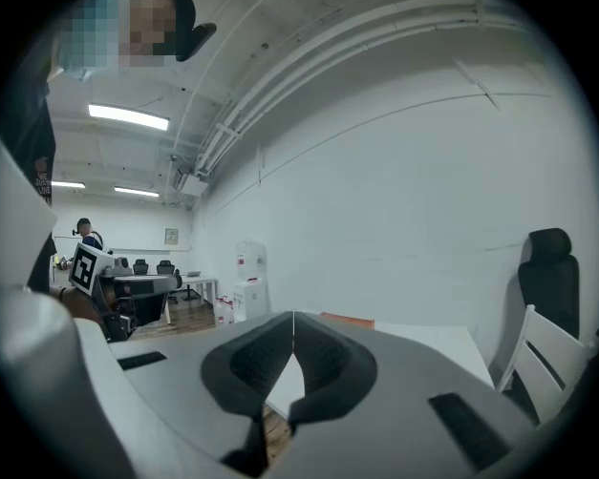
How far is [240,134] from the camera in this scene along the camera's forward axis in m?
1.546

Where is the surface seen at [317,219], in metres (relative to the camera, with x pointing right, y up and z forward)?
(0.149, 0.161, 1.171)

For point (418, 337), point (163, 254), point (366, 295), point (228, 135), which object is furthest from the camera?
point (163, 254)

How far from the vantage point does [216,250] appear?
259.0 cm

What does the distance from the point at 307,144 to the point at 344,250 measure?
3.609 ft

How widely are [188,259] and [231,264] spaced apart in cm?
342.5

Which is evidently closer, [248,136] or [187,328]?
[187,328]

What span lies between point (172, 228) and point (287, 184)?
4793 mm

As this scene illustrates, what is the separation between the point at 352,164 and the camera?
996mm

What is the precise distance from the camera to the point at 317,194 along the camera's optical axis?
3.900ft

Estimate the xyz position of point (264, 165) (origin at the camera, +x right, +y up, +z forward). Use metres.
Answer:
(-0.460, 0.968, 1.738)

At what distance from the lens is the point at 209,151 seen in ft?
5.801

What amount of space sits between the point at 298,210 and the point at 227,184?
1.922 metres

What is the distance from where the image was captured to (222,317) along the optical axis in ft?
5.696

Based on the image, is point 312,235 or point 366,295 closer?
point 366,295

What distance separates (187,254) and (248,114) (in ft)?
15.579

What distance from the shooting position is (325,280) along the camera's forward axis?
42.93 inches

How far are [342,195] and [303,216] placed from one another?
15.38 inches

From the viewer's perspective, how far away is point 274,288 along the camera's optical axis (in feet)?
4.774

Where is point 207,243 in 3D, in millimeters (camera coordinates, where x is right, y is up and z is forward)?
(-2087, -96, 2965)

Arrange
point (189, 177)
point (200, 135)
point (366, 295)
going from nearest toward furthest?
point (366, 295) → point (200, 135) → point (189, 177)

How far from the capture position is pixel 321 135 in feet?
3.926

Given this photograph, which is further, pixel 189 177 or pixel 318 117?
pixel 189 177
